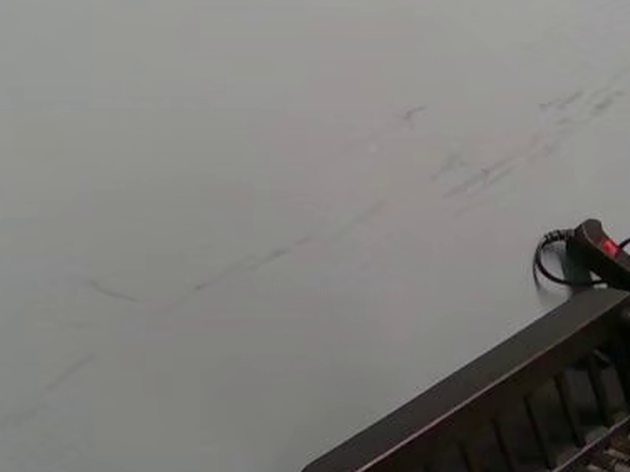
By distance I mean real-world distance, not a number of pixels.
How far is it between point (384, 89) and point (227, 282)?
154 mm

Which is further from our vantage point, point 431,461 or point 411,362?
point 411,362

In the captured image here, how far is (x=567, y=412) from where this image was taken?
16.03 inches

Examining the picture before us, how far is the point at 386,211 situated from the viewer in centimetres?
43.7

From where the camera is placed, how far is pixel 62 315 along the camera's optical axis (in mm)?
375

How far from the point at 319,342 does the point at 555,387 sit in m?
0.150

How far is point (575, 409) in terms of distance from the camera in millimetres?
412

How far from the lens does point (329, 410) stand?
0.449m

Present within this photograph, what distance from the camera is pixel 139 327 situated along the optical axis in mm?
390

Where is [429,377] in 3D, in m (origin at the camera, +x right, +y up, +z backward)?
(0.083, -0.103, -0.479)

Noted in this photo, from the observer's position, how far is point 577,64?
1.577 ft

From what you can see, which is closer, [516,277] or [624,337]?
[624,337]

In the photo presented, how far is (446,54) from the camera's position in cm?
43.2

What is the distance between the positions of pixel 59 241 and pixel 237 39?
149 millimetres

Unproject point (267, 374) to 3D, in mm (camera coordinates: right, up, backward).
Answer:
(-31, -89, -426)

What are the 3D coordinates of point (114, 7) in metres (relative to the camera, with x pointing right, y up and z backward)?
(-0.102, 0.117, -0.343)

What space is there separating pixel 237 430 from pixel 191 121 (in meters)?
0.199

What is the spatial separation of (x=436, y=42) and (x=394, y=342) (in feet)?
0.657

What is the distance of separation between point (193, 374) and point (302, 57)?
0.661 feet

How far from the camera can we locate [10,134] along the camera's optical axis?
0.344 meters
